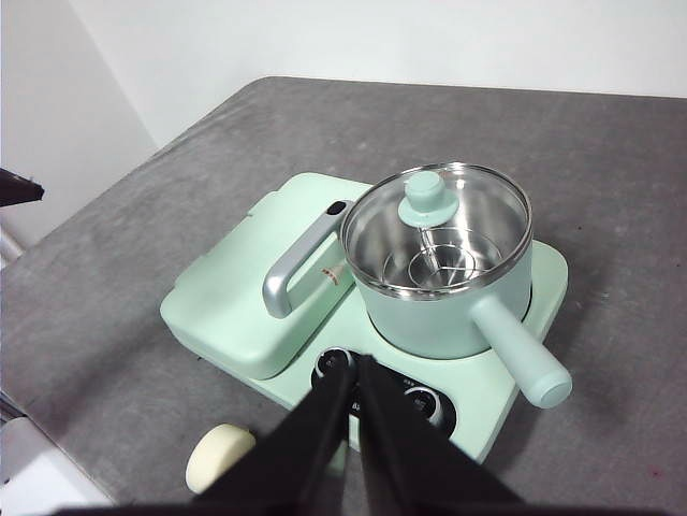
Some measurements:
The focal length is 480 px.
Operator: What is the distance between the camera and the spot at pixel (661, 398)?
(A) 58 centimetres (B) 40 centimetres (C) 86 centimetres
Robot: (B) 40 centimetres
Operator: What's the camera depth reading for the spot at pixel (265, 495)?
(A) 7 centimetres (B) 5 centimetres
Robot: (A) 7 centimetres
Operator: How far back from the lens is the spot at pixel (441, 82)?
(A) 317 centimetres (B) 87 centimetres (C) 166 centimetres
Robot: (B) 87 centimetres
Operator: Compute the depth of the spot at pixel (439, 158) in camera coordinates.
(A) 107 centimetres (B) 71 centimetres
Robot: (B) 71 centimetres
